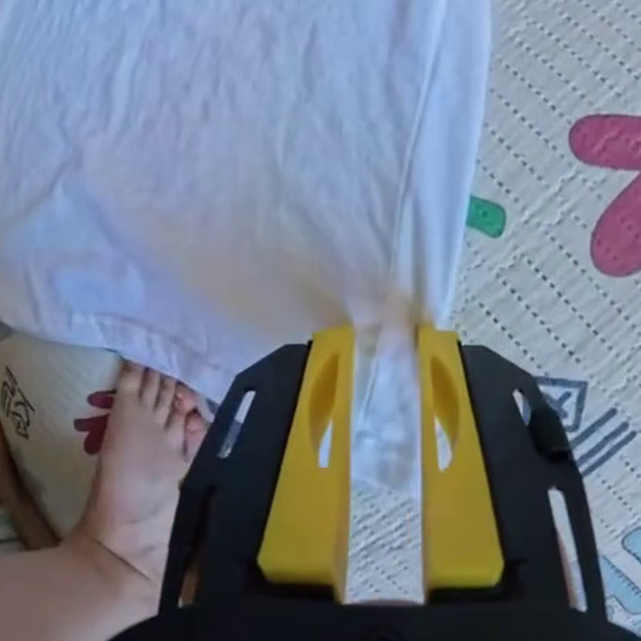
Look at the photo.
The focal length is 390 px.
Q1. Depth estimate for the shirt @ (x=234, y=37), please. In cm, please.
A1. 16.5 centimeters

Q2. Where along the depth axis is the spot at pixel (x=407, y=629), counting from the camera in cm?
A2. 4.3 centimeters

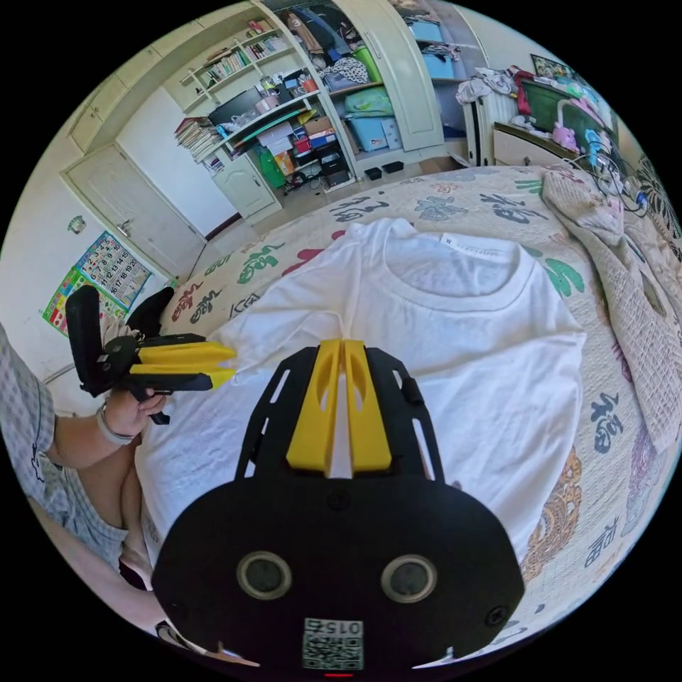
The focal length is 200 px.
Q3. Depth estimate for the white short-sleeve T-shirt @ (x=455, y=355), please. In cm, please.
A3. 14.3 centimeters

Q4. Where along the depth axis is the spot at pixel (x=381, y=383), counting from the camera in cm?
A4. 8.6 centimeters

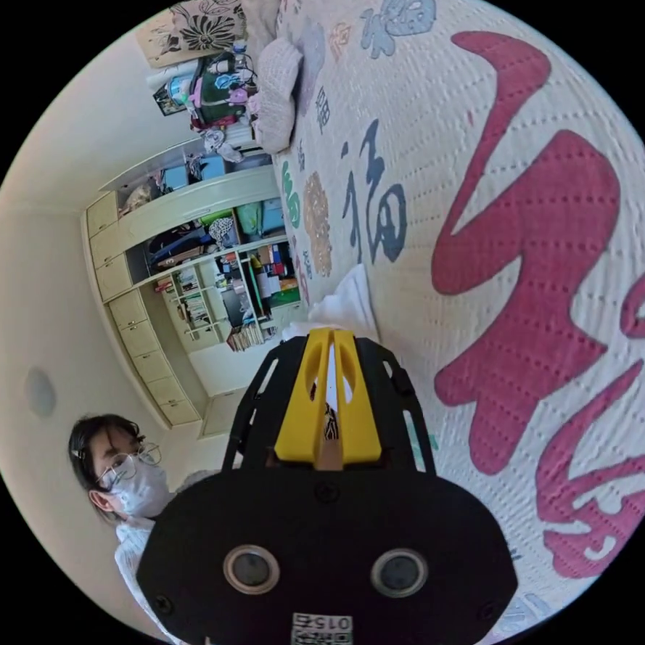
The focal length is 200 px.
Q5. Depth estimate for the spot at pixel (x=491, y=390), please. In cm, please.
A5. 6.4 centimeters

Q6. Where along the depth axis is the spot at pixel (x=257, y=429), counting from the camera in cm?
A6. 6.3 centimeters

